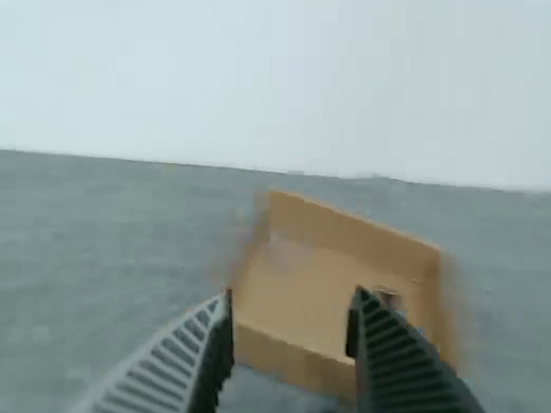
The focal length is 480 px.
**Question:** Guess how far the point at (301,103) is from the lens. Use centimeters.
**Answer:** About 54.4 cm

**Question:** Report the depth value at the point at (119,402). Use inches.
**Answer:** About 3.3 in

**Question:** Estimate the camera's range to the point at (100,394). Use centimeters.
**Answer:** About 8.6 cm

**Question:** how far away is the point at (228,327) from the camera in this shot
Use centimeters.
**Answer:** About 12.0 cm

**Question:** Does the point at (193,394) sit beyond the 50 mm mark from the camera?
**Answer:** Yes

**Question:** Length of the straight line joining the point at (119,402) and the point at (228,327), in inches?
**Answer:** About 1.6 in

